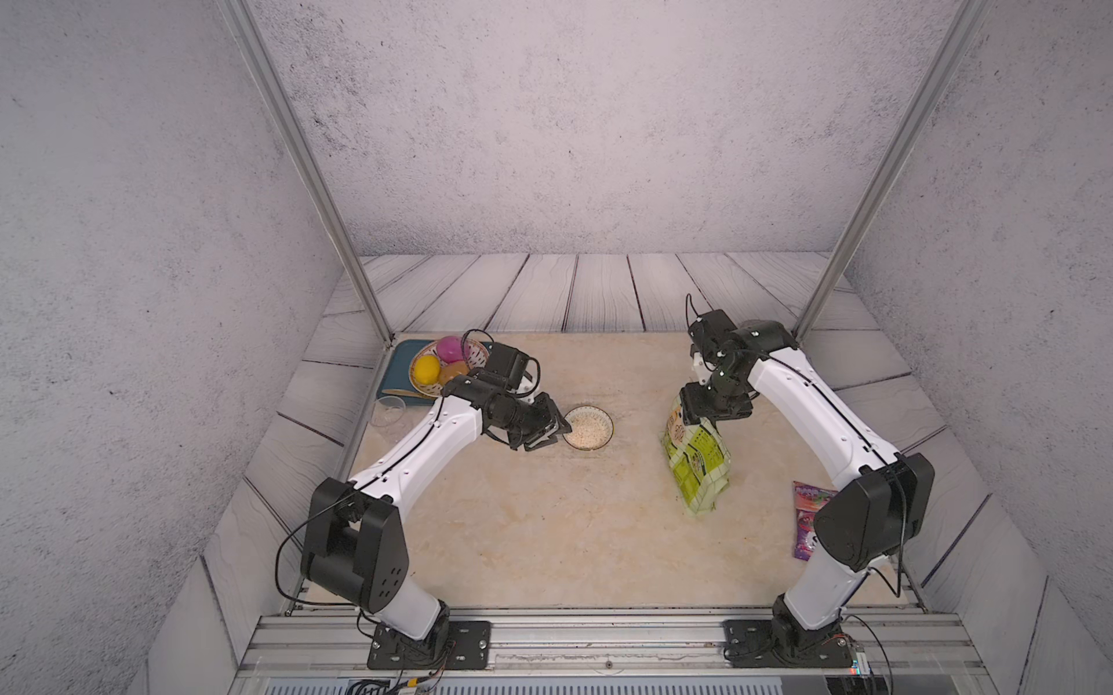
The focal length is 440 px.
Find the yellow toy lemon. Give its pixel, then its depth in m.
(427, 367), 1.094 m
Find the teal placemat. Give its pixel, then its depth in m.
(395, 375), 1.137 m
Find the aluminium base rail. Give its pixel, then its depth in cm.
(523, 644), 75.8 cm
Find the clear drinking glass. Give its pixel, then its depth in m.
(385, 410), 1.030 m
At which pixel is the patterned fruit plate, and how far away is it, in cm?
(477, 348), 116.2 cm
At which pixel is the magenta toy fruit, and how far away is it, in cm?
(450, 348), 111.7 cm
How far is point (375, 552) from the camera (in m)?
0.431
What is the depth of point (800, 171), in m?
0.924
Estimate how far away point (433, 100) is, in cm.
82.6
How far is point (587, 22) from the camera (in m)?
0.737
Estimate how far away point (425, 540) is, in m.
0.870
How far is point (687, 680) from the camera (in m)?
0.724
